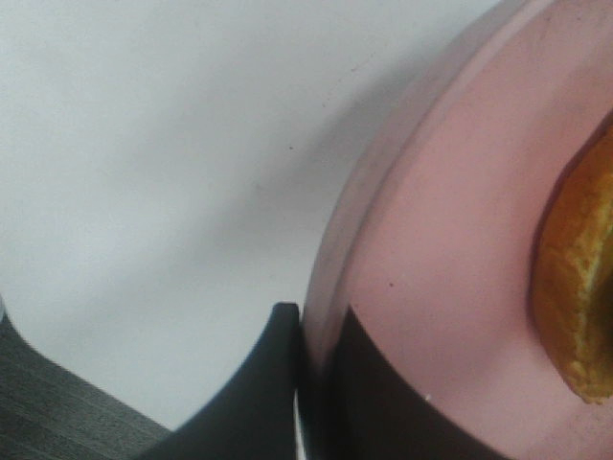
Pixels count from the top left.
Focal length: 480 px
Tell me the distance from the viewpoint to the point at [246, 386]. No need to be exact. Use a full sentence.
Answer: The scene depth at the point at [246, 386] is 79 mm.
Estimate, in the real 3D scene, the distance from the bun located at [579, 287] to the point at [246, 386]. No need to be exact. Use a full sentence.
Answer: The estimated distance from the point at [246, 386] to the bun located at [579, 287] is 121 mm.
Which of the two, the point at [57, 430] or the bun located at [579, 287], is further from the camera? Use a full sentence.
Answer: Comparing how far the point at [57, 430] and the bun located at [579, 287] are from the camera, the farther is the point at [57, 430].
